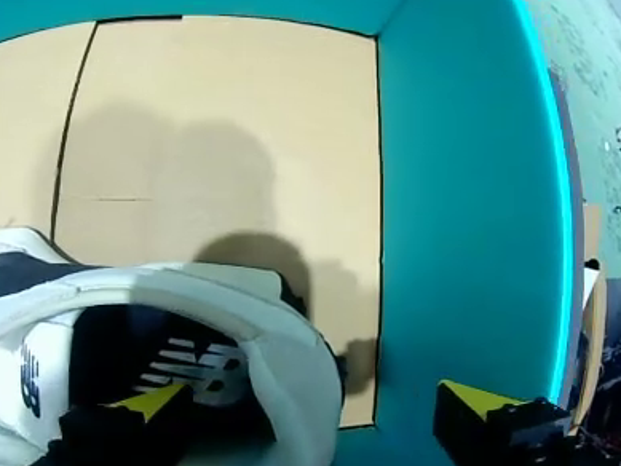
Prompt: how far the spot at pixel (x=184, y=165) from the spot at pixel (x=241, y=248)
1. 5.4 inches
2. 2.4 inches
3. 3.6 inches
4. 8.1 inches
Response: 2

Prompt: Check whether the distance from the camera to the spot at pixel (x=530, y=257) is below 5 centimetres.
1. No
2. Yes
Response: 1

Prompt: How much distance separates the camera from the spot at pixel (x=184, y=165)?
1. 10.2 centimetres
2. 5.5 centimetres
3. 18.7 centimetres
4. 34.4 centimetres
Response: 3

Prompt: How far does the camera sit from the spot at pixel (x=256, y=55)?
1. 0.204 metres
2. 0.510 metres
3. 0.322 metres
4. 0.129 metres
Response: 1

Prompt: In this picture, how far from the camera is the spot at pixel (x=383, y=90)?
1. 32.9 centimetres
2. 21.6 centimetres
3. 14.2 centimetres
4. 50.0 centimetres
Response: 2

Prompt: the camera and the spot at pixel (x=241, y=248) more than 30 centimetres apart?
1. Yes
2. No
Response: 2

